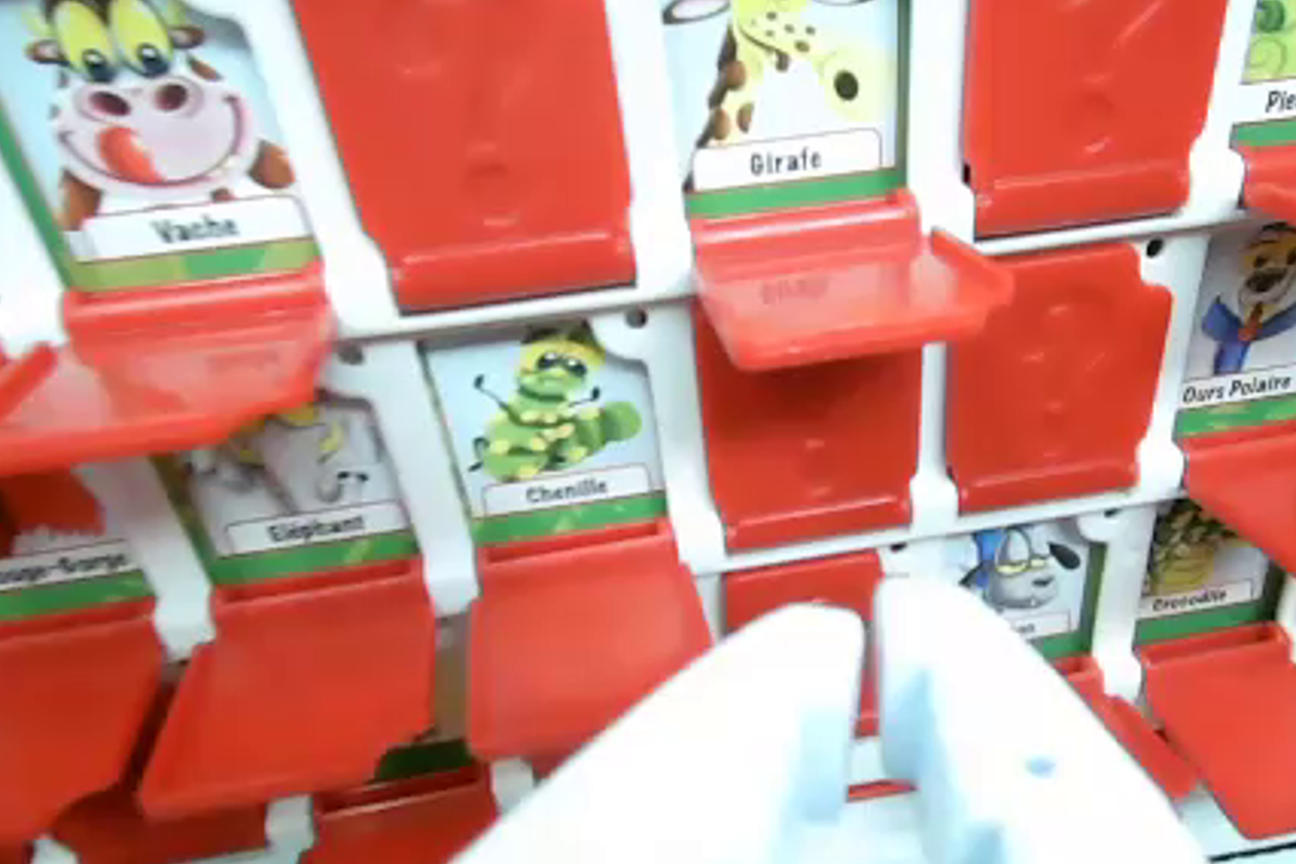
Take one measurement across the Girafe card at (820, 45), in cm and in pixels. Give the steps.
True size: about 2.5 cm
Edges: (669, 62), (905, 36)
Apparent size = sqrt((905 - 669)^2 + (62 - 36)^2) = 237 px
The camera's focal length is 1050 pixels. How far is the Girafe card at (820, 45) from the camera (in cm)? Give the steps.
Distance = focal length * true size / apparent size = 1050 * 2.5 / 237 = 11.1 cm
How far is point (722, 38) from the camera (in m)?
0.11
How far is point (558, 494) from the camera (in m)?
0.14
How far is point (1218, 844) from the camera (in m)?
0.19
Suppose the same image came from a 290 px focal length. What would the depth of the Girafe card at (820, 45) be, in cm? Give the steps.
Distance = focal length * true size / apparent size = 290 * 2.5 / 237 = 3.1 cm
